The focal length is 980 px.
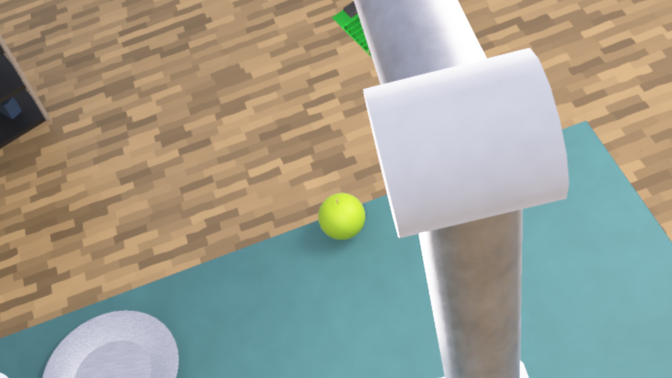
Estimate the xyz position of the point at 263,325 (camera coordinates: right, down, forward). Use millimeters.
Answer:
(-103, 195, 1405)

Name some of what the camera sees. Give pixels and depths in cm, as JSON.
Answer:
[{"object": "plate", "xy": [110, 375], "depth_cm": 139.4}]

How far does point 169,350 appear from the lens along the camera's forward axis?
139.0cm

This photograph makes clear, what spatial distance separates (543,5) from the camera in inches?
103.35

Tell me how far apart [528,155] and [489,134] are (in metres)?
0.027

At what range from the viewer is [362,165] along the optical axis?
239.4 centimetres

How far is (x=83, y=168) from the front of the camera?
256.0 cm

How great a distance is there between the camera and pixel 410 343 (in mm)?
1343

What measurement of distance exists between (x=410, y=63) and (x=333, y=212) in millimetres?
766

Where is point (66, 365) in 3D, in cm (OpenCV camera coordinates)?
(-39.0, 25.6, 141.0)

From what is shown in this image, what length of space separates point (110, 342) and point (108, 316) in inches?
1.62

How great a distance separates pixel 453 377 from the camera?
3.141ft

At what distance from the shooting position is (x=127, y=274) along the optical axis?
2.315 m

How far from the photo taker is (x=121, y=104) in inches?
105.75
